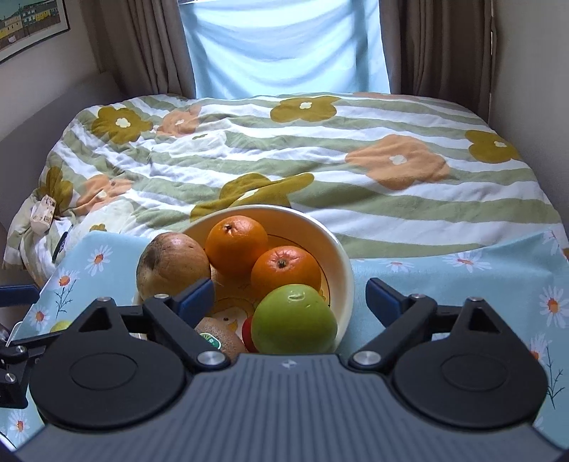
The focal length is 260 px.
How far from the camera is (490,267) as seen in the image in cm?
22.2

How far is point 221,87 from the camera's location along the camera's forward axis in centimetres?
144.8

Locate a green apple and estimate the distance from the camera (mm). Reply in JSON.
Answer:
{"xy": [294, 320], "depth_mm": 150}

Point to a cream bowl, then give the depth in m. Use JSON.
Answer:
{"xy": [343, 269], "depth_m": 0.213}

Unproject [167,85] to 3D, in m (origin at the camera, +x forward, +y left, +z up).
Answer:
(1.347, 0.728, 0.810)

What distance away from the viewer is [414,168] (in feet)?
2.065

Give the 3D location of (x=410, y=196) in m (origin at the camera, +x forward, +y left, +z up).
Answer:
(0.569, -0.285, 0.051)

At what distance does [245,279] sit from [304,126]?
2.446 feet

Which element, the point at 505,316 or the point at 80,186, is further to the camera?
the point at 80,186

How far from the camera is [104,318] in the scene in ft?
0.239

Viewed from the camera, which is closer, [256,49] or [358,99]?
[358,99]

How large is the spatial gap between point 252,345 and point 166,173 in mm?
790

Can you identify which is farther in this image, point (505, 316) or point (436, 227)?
point (436, 227)

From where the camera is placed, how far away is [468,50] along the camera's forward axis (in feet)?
2.791

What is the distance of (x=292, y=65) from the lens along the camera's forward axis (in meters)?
1.286

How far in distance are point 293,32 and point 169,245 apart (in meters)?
1.399

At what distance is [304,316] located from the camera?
0.496 ft

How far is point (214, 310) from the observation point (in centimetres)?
23.2

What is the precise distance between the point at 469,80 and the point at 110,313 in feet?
4.860
